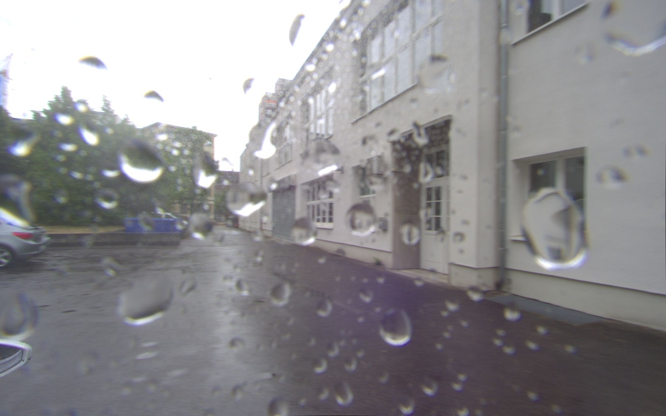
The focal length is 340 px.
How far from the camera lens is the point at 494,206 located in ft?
22.2

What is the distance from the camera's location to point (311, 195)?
17484mm

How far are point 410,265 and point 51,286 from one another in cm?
838

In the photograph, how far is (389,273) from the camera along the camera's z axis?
29.5ft

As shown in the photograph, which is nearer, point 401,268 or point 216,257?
point 401,268

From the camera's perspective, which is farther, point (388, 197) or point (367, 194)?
point (367, 194)

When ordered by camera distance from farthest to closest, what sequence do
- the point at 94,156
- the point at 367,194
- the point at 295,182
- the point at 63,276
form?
the point at 94,156 → the point at 295,182 → the point at 367,194 → the point at 63,276

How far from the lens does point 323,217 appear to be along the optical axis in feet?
52.1

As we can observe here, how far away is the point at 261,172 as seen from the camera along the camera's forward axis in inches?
1146

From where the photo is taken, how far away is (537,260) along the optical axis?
606 cm

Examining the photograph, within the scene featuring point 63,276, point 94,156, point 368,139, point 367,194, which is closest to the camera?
point 63,276

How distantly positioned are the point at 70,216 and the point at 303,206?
52.8 ft

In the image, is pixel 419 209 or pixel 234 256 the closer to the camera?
pixel 419 209

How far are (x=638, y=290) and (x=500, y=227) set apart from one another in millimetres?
2403

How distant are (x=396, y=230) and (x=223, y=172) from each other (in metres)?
50.0

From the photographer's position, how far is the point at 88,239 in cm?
1492

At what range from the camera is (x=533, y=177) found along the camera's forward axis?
6.74 meters

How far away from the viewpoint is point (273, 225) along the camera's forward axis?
24701 millimetres

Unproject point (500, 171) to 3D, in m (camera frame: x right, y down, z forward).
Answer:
(3.32, -0.83, 6.79)

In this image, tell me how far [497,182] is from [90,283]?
350 inches

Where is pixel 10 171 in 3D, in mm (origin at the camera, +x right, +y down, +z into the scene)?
(-30310, -3844, 31969)

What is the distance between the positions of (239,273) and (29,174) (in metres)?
34.5

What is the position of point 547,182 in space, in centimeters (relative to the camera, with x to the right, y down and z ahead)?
(653, -93, 1036)
